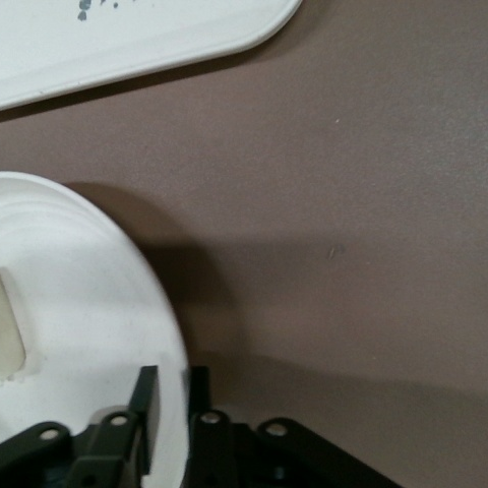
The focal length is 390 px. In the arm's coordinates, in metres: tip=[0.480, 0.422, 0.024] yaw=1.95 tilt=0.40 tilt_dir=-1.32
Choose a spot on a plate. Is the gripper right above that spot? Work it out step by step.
Plate: pixel (96, 319)
Spot straight below the gripper: (173, 388)
Offset right in the picture ≈ -0.042 m
Offset up in the picture ≈ 0.024 m
Picture right, in the arm's axes = (cos(yaw), sin(yaw)) = (cos(1.95), sin(1.95)) = (-0.370, 0.929)
Picture up, in the arm's axes = (-sin(yaw), cos(yaw)) = (-0.929, -0.370)
Move = offset right × picture right + offset up × picture up = -0.042 × (-0.370, 0.929) + 0.024 × (-0.929, -0.370) = (-0.007, -0.048) m
New position = tip + move = (0.480, 0.422) + (-0.007, -0.048) = (0.473, 0.374) m
Length of the move = √((-0.007)² + (-0.048)²) = 0.049 m
Lined up (within 0.02 m)? 0.049 ≥ 0.02, so no
